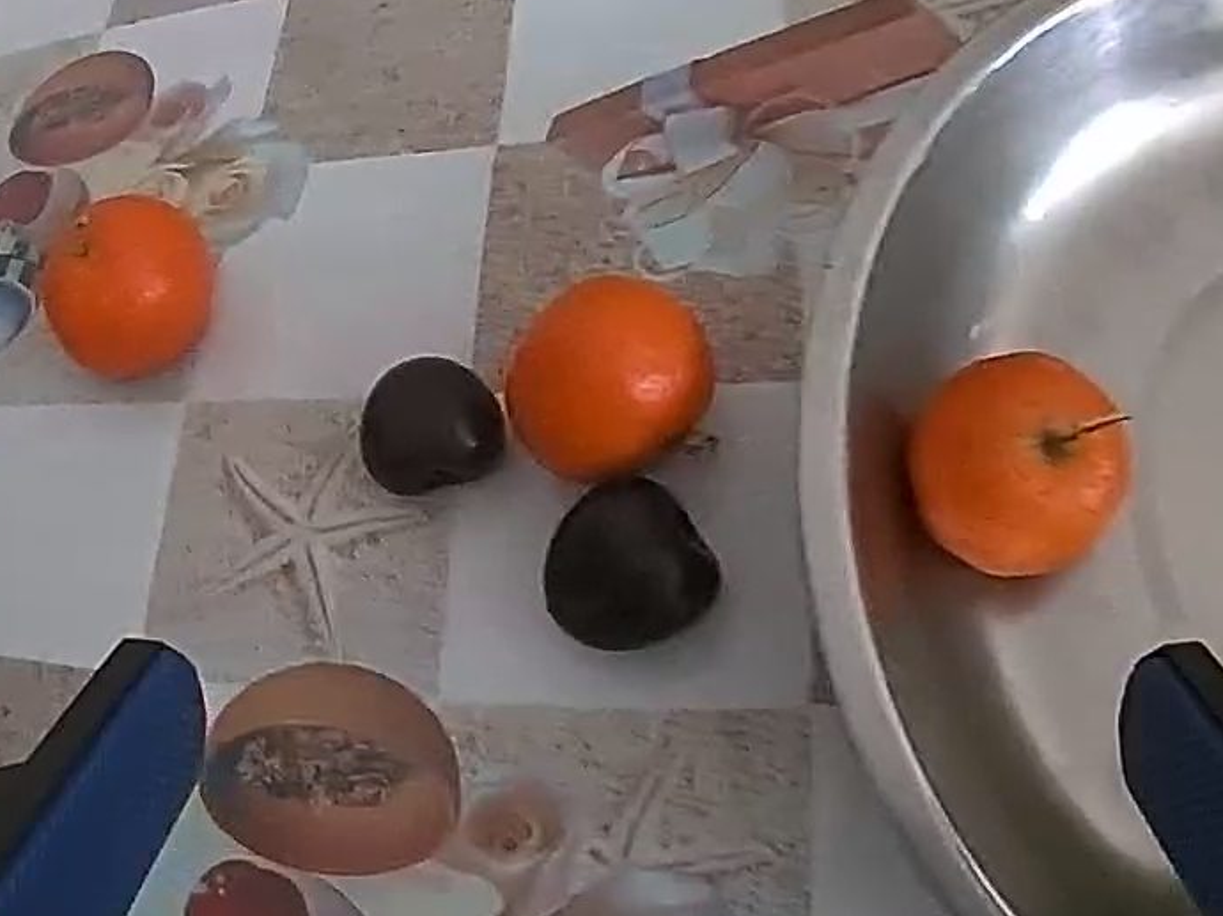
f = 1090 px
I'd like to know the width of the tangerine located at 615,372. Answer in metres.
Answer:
~0.036 metres.
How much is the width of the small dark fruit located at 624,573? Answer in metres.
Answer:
~0.028 metres.
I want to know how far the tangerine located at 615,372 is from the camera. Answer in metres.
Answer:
~0.176 metres.
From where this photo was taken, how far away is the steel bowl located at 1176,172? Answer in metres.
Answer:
~0.208 metres.
